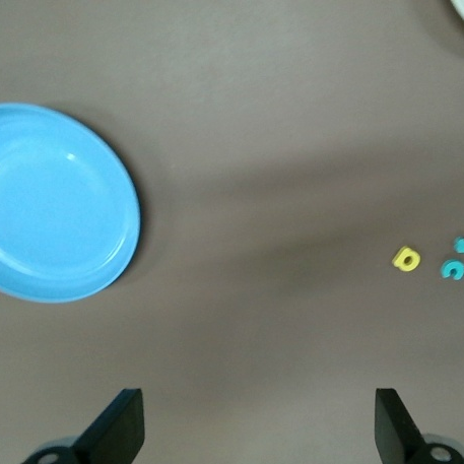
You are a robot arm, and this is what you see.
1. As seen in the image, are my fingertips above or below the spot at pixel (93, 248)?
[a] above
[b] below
[b] below
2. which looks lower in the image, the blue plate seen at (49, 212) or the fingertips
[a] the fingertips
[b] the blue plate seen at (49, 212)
[a] the fingertips
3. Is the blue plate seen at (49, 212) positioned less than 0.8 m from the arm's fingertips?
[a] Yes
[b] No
[a] Yes
